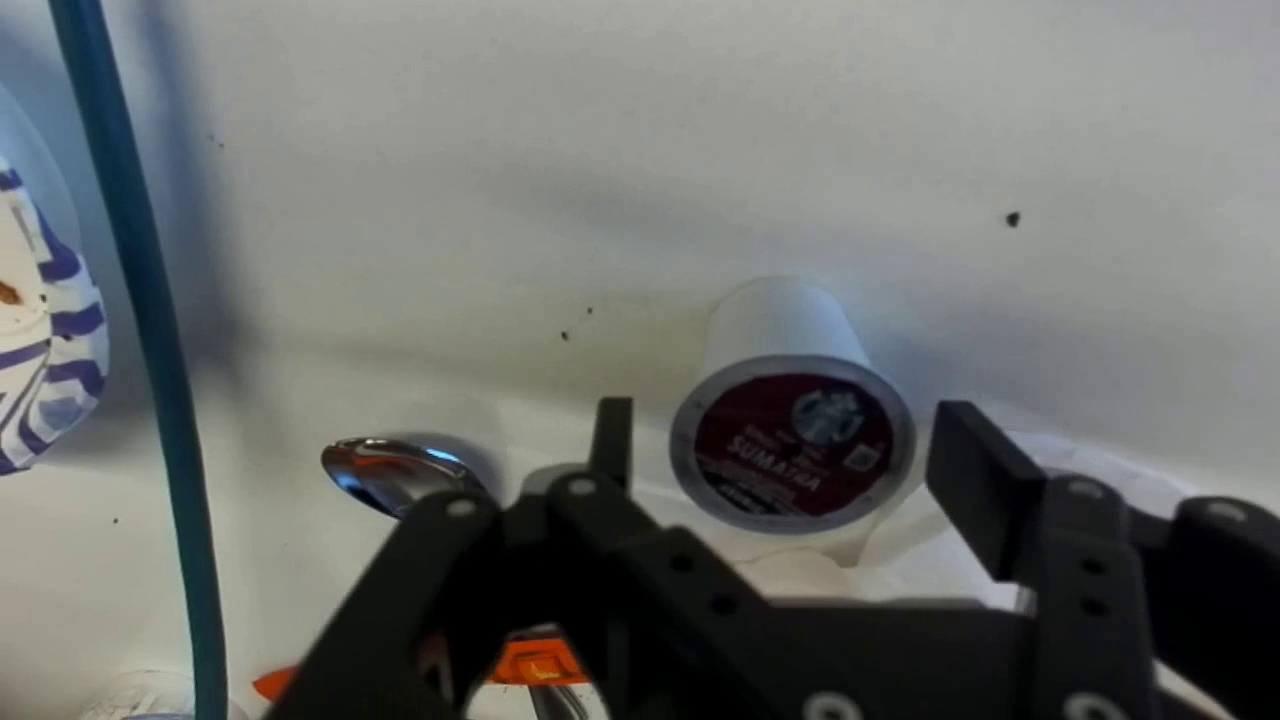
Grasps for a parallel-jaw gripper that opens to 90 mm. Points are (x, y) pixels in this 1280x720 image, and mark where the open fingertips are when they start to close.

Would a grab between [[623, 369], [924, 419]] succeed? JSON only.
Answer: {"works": true}

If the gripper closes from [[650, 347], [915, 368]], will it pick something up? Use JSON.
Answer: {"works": true}

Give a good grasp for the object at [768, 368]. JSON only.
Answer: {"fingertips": [[632, 387], [937, 361]]}

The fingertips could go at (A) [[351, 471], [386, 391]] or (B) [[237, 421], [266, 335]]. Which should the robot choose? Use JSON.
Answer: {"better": "A", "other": "misses"}

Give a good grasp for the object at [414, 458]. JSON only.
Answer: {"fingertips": [[320, 414], [498, 473]]}

